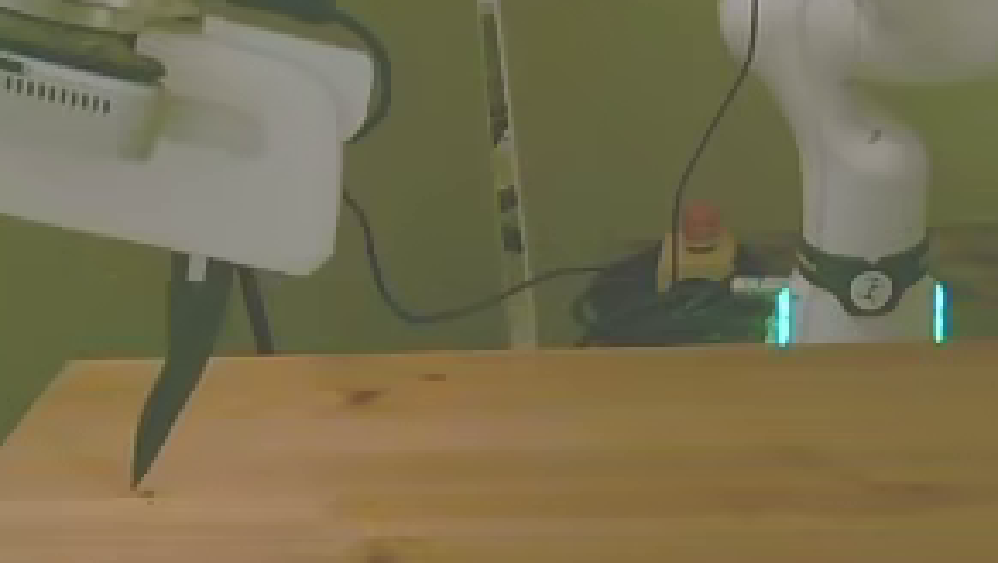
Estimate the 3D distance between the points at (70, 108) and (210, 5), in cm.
5.7
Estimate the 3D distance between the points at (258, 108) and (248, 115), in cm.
0.4
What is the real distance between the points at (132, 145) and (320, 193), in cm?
6.3
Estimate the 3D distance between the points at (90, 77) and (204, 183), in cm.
4.8
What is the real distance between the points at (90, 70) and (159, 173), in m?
0.038
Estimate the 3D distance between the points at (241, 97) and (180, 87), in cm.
2.0
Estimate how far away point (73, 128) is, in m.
0.442
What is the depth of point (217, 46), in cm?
43.8
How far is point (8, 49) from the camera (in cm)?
43.1
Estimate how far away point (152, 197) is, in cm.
45.4
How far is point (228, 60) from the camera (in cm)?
43.9
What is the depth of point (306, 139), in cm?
45.4
